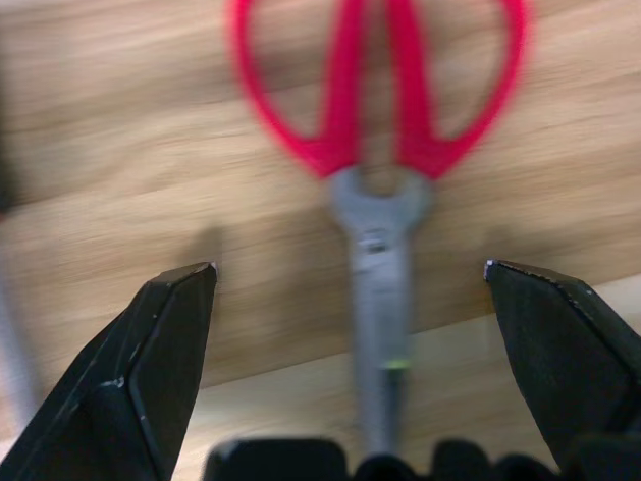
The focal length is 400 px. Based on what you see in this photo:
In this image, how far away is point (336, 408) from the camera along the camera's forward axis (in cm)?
10.3

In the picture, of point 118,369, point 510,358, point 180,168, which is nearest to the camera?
point 118,369

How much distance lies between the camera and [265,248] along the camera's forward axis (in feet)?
0.365

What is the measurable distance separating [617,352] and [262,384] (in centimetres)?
7.8

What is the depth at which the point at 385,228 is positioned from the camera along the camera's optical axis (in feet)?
0.345

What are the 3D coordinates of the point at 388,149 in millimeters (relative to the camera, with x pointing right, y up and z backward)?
(19, 26, -113)

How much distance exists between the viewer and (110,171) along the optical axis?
11.9 cm

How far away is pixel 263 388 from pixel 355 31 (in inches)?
4.14

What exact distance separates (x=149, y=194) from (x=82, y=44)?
0.188ft

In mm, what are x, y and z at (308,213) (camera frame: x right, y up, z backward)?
(-3, 7, -112)

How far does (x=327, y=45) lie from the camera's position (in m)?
0.121

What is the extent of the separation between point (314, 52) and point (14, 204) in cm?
10.1

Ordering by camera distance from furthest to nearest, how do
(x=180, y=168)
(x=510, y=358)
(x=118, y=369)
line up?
1. (x=180, y=168)
2. (x=510, y=358)
3. (x=118, y=369)

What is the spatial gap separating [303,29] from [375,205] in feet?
0.201

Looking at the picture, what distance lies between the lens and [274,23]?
0.123 metres

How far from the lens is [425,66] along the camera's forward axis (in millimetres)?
116

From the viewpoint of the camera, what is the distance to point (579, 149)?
0.111 metres

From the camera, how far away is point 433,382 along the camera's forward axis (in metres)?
0.103

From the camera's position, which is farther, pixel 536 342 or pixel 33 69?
pixel 33 69

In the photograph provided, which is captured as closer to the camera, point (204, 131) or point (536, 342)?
point (536, 342)

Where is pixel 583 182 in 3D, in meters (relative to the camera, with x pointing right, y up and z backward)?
(0.072, 0.016, -0.110)

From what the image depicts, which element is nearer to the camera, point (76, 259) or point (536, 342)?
point (536, 342)

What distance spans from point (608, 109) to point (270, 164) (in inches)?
3.83
